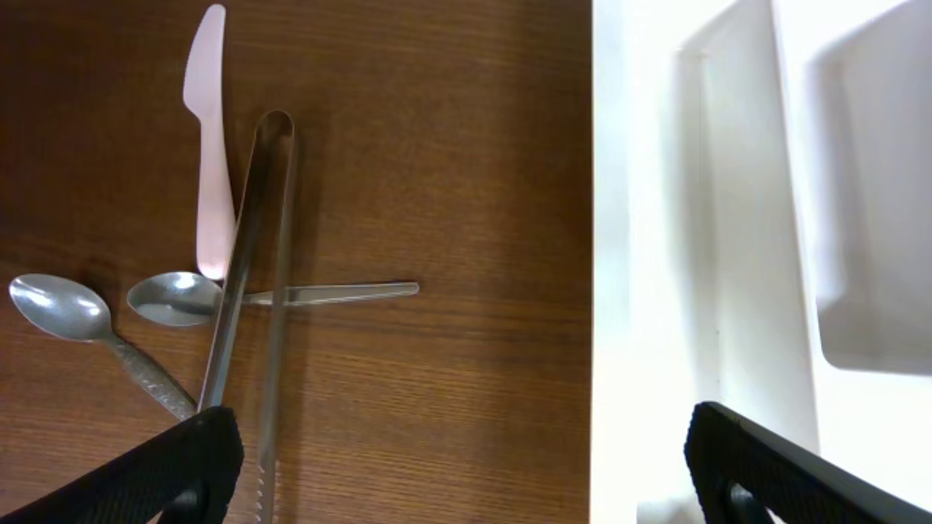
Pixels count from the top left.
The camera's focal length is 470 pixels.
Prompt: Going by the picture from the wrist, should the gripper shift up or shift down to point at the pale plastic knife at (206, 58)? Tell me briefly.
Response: Up from the camera's view.

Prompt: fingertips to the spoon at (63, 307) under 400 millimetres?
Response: yes

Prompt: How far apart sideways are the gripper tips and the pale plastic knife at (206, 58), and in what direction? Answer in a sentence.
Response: It's 156 millimetres to the left.

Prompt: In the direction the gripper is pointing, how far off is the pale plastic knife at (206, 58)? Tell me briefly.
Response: About 234 millimetres, forward only.

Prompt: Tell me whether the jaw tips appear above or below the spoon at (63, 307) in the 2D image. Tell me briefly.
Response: In the 2D image, the jaw tips are below the spoon at (63, 307).

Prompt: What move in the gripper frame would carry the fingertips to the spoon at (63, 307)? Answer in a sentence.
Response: Move the gripper 194 millimetres to the left, 46 millimetres down and 121 millimetres forward.

